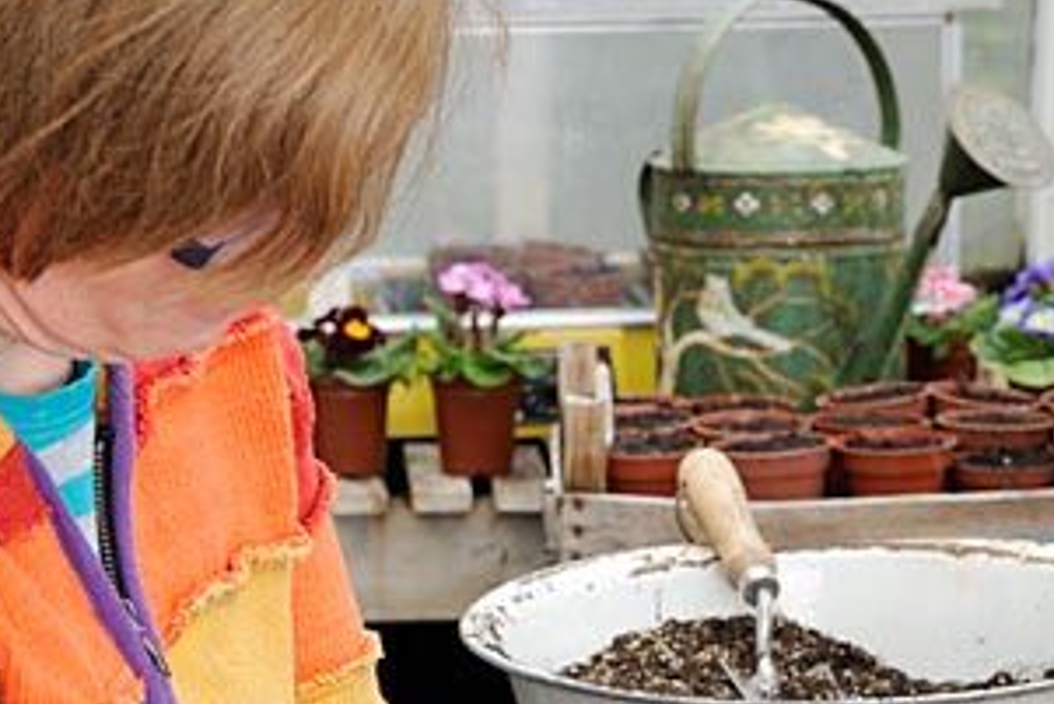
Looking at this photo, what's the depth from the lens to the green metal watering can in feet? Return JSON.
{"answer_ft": 10.8}
